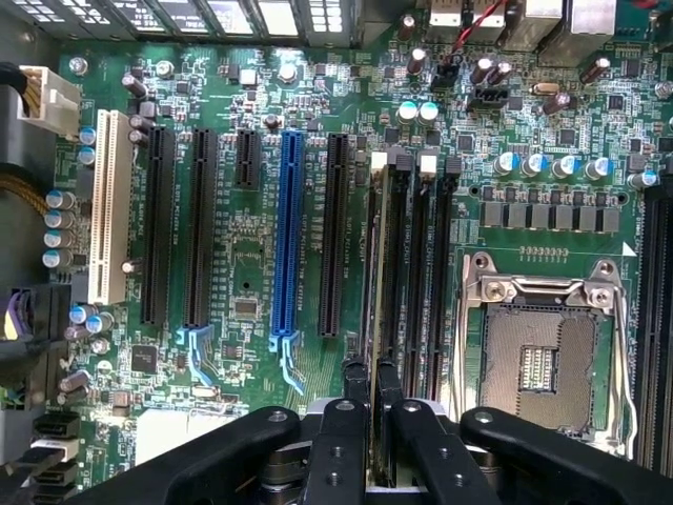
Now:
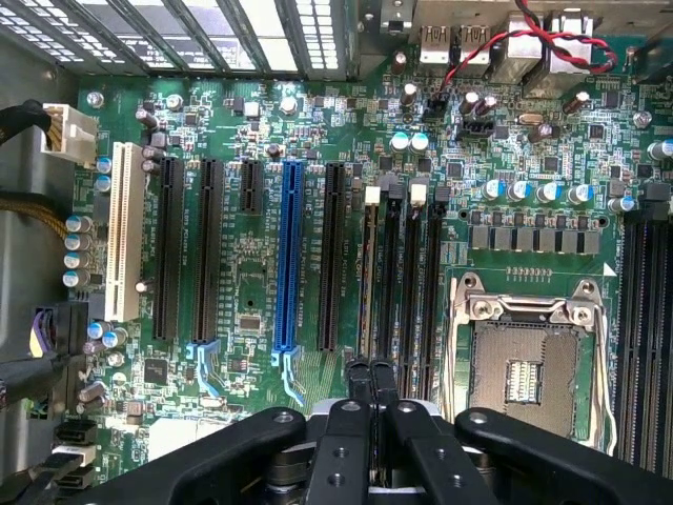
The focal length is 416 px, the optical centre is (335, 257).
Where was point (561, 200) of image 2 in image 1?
[578, 175]
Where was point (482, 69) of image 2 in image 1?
[495, 35]
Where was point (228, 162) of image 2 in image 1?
[223, 134]
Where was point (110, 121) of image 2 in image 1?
[95, 89]
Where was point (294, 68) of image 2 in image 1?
[295, 33]
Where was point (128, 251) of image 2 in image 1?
[114, 229]
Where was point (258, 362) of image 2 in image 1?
[254, 349]
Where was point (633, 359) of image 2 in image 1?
[654, 344]
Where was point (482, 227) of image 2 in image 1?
[494, 204]
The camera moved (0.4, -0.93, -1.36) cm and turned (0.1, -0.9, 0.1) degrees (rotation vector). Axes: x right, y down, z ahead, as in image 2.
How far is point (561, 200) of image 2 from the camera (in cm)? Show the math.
In image 1: (578, 175)
Lens distortion: small
With the camera's turn undone = (578, 175) rotated by (-0.1, 0.9, -0.1) degrees = (587, 175)
Disparity in x = 587 - 561 = 26 px
Pixels from centre = 587 - 335 = 252 px
Depth = (focal length · move right - pixels from centre · move ahead) / disparity = (416 · 0.4 - 252 · (-1.36)) / 26 = (166.4 - (-342.72)) / 26 = 509.12 / 26 = 19.6 cm
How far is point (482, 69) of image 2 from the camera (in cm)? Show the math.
In image 1: (495, 35)
Lens distortion: small
With the camera's turn undone = (495, 35) rotated by (-0.1, 0.9, -0.1) degrees = (502, 34)
Disparity in y = 34 - 69 = -35 px
Pixels from centre = 34 - 257 = -223 px
Depth = (focal length · move down - pixels from centre · move ahead) / disparity = (416 · (-0.93) - (-223) · (-1.36)) / (-35) = (-386.88 - 303.28) / (-35) = -690.16 / (-35) = 19.7 cm
